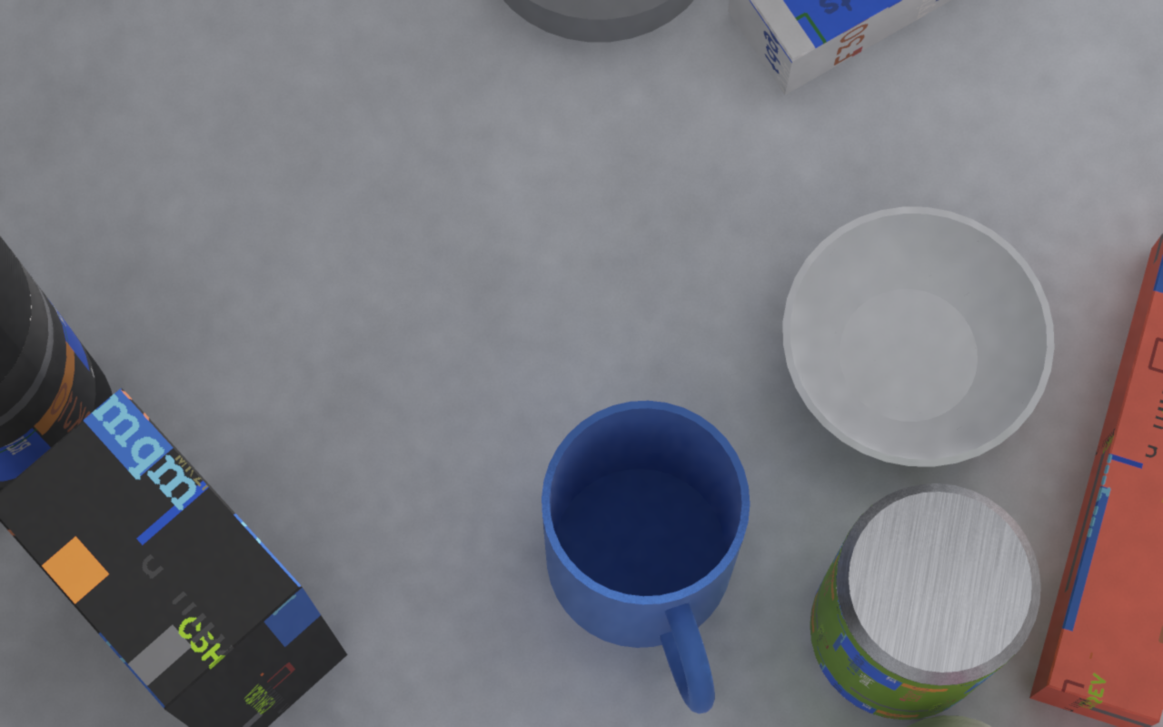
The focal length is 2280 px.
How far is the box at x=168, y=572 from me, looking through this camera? roughly 77.9cm
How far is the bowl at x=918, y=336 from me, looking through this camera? roughly 95.9cm
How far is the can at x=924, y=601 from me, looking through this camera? roughly 82.1cm
